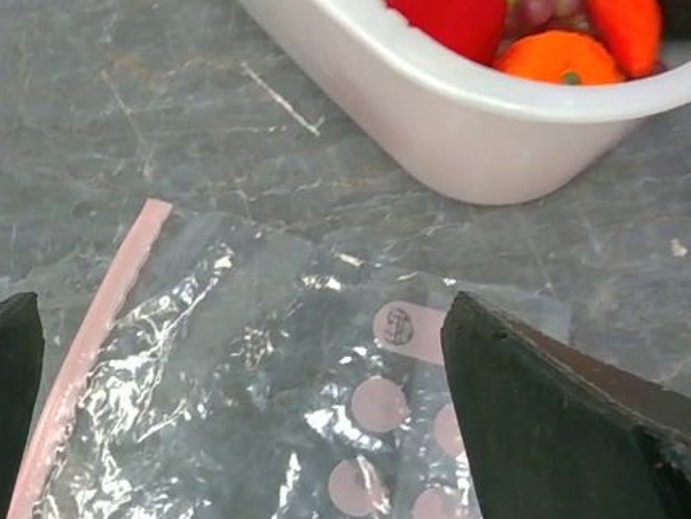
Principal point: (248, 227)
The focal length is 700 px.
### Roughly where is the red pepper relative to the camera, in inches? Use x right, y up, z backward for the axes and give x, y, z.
(3.9, 4.5, -13.6)

